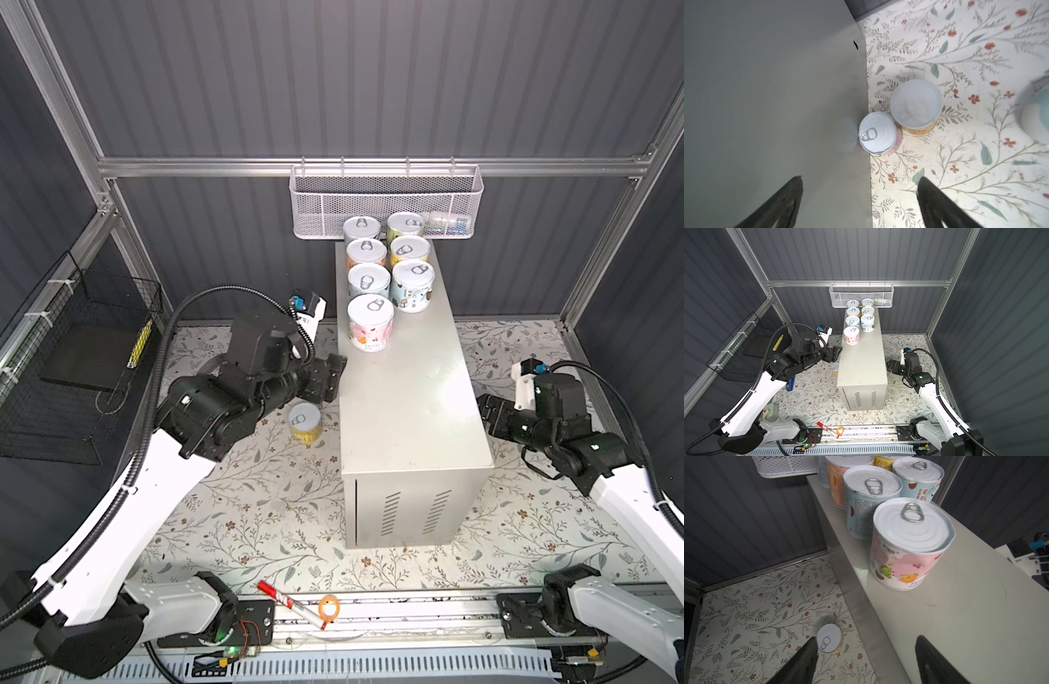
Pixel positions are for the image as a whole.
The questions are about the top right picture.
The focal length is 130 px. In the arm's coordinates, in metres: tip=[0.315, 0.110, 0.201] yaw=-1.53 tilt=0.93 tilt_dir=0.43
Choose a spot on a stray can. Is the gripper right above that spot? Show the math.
Stray can: pixel (878, 132)
Where the gripper would land: (902, 171)
Offset right in the image ~ -0.025 m
Offset up in the image ~ 0.064 m
Image right, in the arm's axes = (cos(yaw), sin(yaw)) = (cos(-1.53), sin(-1.53)) = (0.041, -0.999)
Image up, in the arm's axes = (-sin(yaw), cos(yaw)) = (0.999, 0.041)
Move = offset right * image right + offset up * image up = -0.025 * (0.041, -0.999) + 0.064 * (0.999, 0.041) = (0.063, 0.028) m
New position = tip + move = (0.315, 0.110) + (0.063, 0.028) = (0.378, 0.138) m
Distance to move = sqrt(0.063**2 + 0.028**2) = 0.069 m
Lined up (within 0.02 m)? 0.069 >= 0.02, so no
